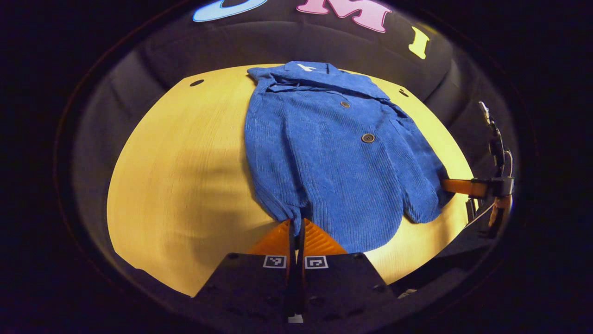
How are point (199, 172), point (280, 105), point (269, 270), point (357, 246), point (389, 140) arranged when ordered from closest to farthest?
point (269, 270) → point (357, 246) → point (199, 172) → point (389, 140) → point (280, 105)

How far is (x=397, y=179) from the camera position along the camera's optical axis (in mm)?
168

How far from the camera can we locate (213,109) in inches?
10.10

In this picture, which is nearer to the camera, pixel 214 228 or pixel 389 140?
pixel 214 228

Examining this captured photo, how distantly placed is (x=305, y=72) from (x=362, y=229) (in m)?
0.406

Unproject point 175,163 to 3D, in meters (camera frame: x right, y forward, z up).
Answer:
(-0.194, 0.181, 0.013)

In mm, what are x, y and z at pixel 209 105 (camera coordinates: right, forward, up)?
(-197, 265, 164)

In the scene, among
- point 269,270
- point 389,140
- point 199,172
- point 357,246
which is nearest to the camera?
point 269,270

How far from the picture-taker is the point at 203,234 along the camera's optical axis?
5.15 inches

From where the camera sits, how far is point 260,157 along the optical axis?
0.623 ft

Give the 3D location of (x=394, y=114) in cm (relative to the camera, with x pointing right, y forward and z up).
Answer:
(23.2, 27.2, 14.9)

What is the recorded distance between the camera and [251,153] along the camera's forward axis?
19.1 centimetres

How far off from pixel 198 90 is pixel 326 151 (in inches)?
17.61

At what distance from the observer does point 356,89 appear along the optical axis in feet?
0.986

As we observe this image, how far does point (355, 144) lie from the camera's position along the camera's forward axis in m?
0.216

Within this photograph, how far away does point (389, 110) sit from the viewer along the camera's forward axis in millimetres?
282

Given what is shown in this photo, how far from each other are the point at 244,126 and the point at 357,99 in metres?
0.268

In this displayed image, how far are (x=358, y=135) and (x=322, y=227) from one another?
0.178 m

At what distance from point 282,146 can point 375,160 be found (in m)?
0.137

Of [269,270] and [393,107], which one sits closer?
[269,270]

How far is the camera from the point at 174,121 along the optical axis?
23.7 cm

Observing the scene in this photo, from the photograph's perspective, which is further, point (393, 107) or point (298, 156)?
point (393, 107)

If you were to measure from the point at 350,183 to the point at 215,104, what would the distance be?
32.8 centimetres
